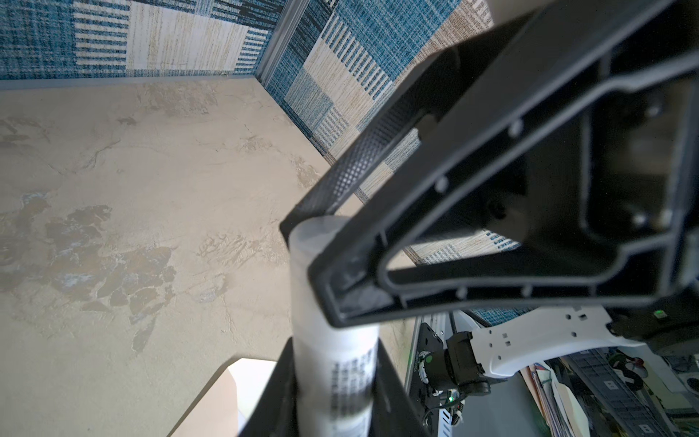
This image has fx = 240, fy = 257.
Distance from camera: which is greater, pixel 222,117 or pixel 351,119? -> pixel 351,119
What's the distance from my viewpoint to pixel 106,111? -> 370 millimeters
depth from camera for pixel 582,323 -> 303 millimeters
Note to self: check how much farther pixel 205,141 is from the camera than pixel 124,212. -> 140 millimeters
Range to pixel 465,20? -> 493 millimeters
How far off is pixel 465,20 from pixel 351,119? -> 313 millimeters
